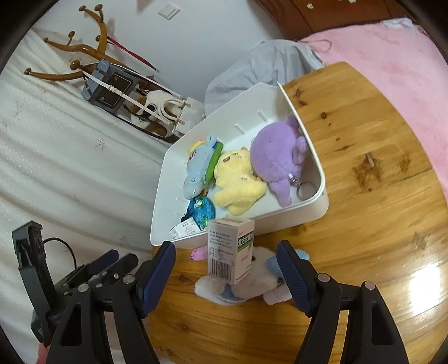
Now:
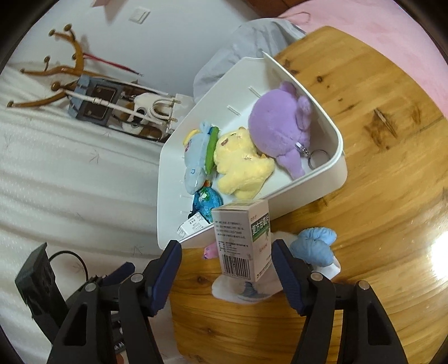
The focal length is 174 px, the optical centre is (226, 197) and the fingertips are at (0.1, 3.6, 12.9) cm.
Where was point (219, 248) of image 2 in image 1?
[209, 252]
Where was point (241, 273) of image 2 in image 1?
[224, 276]
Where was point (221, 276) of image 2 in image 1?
[205, 276]
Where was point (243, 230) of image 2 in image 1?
[231, 242]
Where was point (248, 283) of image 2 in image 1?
[227, 285]
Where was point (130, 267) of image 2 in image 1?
[115, 254]
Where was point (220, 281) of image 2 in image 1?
[204, 281]
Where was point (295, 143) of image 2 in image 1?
[287, 174]
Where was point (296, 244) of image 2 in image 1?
[272, 260]
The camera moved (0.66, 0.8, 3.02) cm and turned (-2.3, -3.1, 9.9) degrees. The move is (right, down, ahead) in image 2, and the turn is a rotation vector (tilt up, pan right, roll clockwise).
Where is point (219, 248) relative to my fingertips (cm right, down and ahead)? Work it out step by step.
Match in image 1: (209, 252)
Lens distortion: small
With the camera's turn undone = (209, 252) rotated by (2.3, 3.1, -9.9) degrees = (228, 246)
Parallax in x = 228 - 219 = 9 px, too small to triangulate
Depth by eye ≈ 13.4 cm
Right of the camera ≈ -0.5 cm
Down from the camera ≈ 4.1 cm
Offset = (right, down, depth) - fingertips = (-0.5, 4.1, 13.4) - (0.1, 3.6, 12.9) = (-0.6, 0.5, 0.5) cm
Between the fingers? yes
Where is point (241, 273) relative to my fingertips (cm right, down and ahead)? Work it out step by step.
Match in image 1: (224, 276)
Lens distortion: small
With the camera's turn undone = (224, 276) rotated by (2.3, 3.1, -9.9) degrees = (246, 266)
Parallax in y = 266 - 273 = -7 px, too small to triangulate
Depth by eye ≈ 12.6 cm
Right of the camera ≈ 1.2 cm
Down from the camera ≈ 6.0 cm
Offset = (right, down, depth) - fingertips = (1.2, 6.0, 12.6) - (0.1, 3.6, 12.9) = (1.1, 2.4, -0.3) cm
Between the fingers? no
